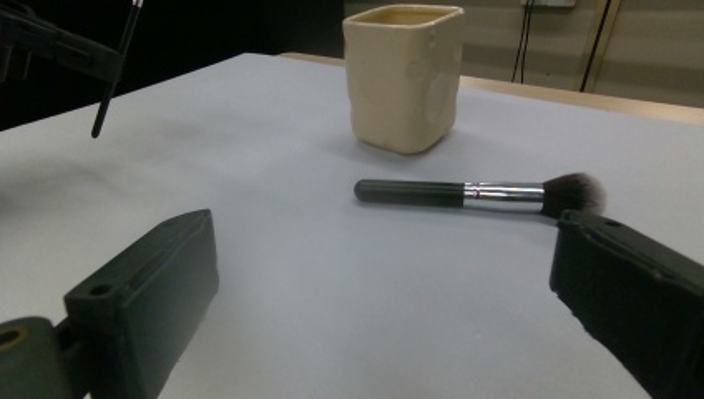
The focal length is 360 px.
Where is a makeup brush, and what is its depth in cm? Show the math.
Pixel: (573, 192)
Endpoints: (368, 201), (603, 194)
Size in pixels = √((603 − 368)² + (201 − 194)²) = 235 px
True size ≈ 15.1 cm
Depth = focal length × true size / size in pixels = 360 × 15.1 / 235 = 23.1 cm
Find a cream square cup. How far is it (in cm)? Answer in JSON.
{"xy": [402, 37], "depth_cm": 25.8}
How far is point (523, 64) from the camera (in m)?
1.38
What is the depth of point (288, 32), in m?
1.25
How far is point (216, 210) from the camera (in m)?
0.28
